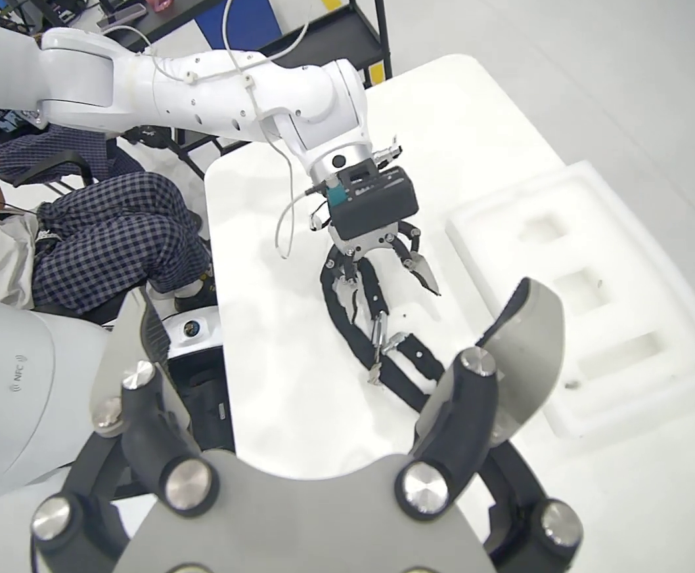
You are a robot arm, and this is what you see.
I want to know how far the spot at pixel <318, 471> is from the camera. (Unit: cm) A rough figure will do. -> The camera sees the spot at pixel <318, 471> at a depth of 42 cm.
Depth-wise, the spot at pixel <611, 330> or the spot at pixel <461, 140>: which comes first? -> Looking at the spot at pixel <611, 330> and the spot at pixel <461, 140>, what sits nearer the lens is the spot at pixel <611, 330>.
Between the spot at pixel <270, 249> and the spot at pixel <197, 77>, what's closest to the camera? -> Out of the spot at pixel <270, 249> and the spot at pixel <197, 77>, closest to the camera is the spot at pixel <197, 77>.
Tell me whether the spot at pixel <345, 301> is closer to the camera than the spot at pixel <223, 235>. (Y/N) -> Y
